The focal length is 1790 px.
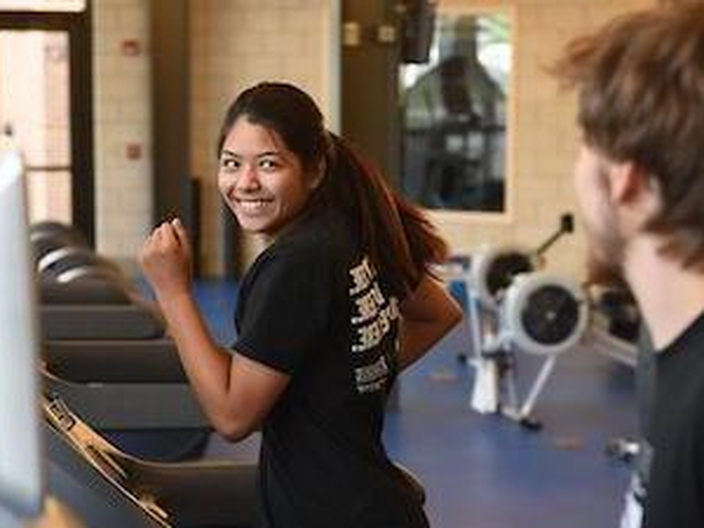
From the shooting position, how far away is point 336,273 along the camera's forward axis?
2.64 meters

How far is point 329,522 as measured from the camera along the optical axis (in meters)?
2.64

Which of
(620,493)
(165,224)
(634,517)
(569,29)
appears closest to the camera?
(165,224)

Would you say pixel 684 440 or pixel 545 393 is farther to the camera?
pixel 545 393

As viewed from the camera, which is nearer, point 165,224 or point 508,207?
point 165,224

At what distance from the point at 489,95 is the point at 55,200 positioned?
122 inches

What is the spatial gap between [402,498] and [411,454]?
4.18 meters

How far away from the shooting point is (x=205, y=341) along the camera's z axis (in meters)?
2.64

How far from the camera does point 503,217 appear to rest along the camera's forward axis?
1166 cm

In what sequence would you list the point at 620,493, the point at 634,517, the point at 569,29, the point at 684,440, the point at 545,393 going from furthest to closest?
1. the point at 569,29
2. the point at 545,393
3. the point at 620,493
4. the point at 634,517
5. the point at 684,440

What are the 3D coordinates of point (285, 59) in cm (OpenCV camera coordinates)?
(-45, -138, 1215)

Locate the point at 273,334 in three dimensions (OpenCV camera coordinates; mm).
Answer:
(-113, 101, 2574)

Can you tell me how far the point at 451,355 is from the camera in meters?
9.23

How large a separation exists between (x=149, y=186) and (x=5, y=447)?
37.5 feet

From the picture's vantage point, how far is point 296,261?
8.55 feet

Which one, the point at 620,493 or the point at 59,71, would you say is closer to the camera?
the point at 620,493

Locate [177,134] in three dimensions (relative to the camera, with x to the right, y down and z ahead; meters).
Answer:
(-1.20, -0.89, 12.32)

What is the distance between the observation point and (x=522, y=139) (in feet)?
37.6

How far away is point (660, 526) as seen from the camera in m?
1.49

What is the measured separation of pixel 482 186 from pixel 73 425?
29.4 ft

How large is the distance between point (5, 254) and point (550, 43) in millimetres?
10343

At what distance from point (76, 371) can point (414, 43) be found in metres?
2.82

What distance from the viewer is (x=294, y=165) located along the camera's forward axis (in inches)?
108
